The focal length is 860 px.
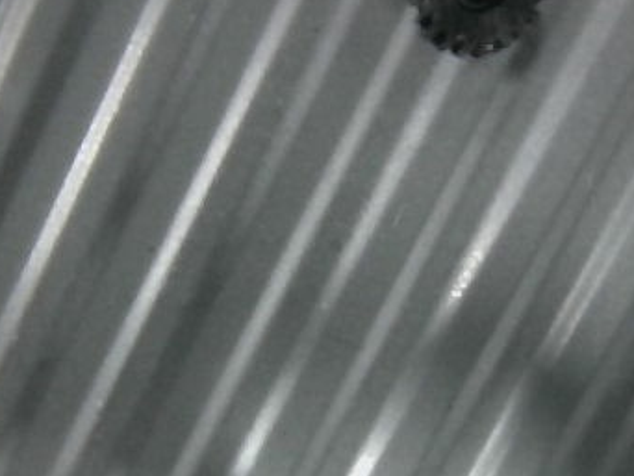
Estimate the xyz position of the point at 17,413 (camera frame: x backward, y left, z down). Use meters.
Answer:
(-0.166, 0.057, 0.034)

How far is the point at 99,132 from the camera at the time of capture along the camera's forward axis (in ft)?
0.532

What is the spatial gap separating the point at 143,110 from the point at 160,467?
67mm

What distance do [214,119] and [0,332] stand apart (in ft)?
0.185

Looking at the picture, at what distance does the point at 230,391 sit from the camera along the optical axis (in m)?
0.162

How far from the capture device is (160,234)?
16.2 centimetres

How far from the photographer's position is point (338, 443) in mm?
161

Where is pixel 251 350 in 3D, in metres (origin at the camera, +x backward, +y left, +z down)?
(-0.161, 0.012, 0.021)

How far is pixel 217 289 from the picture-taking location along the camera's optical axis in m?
0.162

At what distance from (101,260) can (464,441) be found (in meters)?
0.076

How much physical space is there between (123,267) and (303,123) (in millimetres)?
43

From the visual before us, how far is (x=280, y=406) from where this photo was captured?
16.1 cm

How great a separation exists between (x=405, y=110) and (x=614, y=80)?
3.8 centimetres

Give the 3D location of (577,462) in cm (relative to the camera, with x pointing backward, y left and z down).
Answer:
(-15.7, -4.9, 4.2)

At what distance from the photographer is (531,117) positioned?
156mm

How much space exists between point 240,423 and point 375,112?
6.3 centimetres

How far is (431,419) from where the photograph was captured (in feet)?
0.522

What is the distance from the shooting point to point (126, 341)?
6.44 inches
